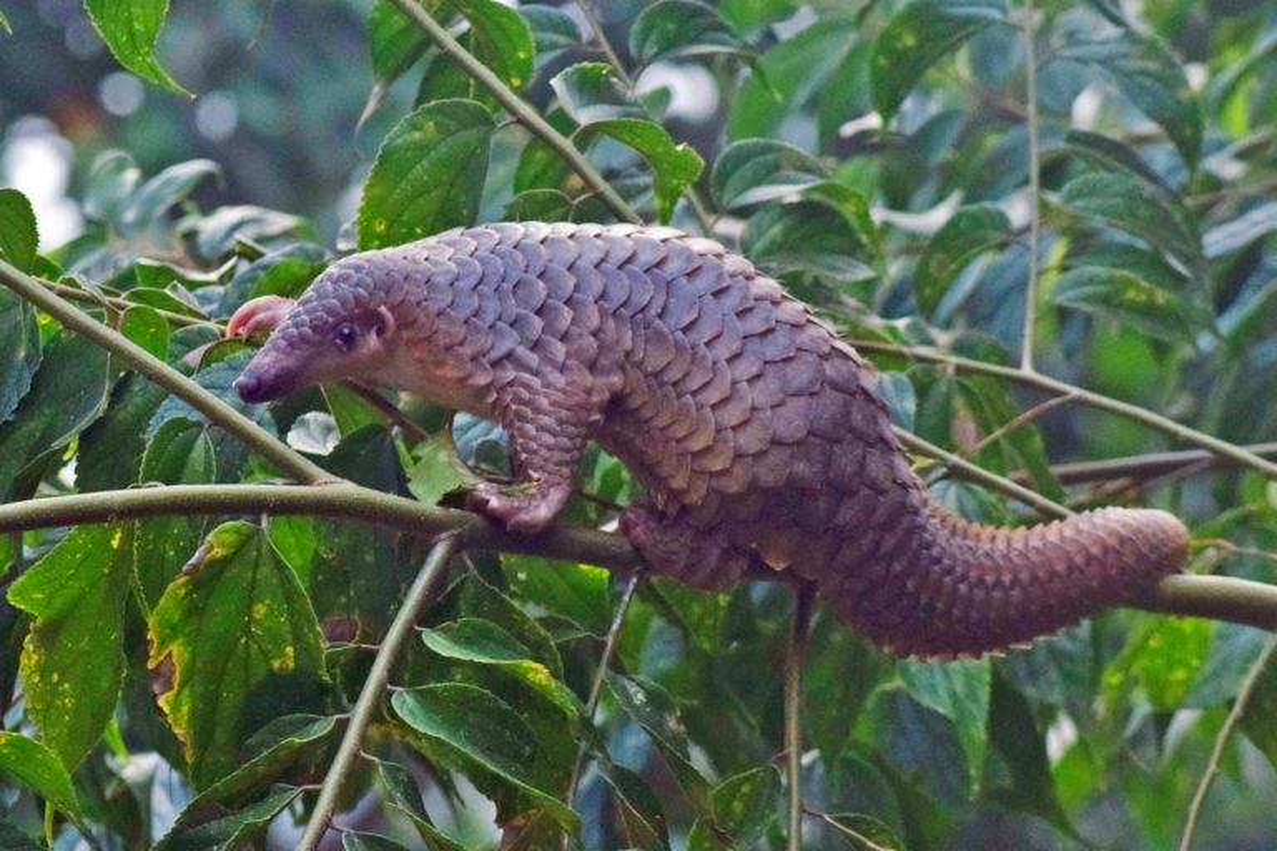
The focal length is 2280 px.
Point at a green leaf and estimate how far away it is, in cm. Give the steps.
Pixel: (231, 649)
Endpoints: (212, 782), (251, 526)
Size in pixels = sqrt((251 - 212)^2 + (782 - 526)^2) = 259 px
True size ≈ 14.5 cm
Depth = focal length * true size / size in pixels = 2280 * 14.5 / 259 = 127.6 cm
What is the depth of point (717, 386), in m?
1.329
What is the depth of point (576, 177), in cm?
161.4
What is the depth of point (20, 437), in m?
1.376
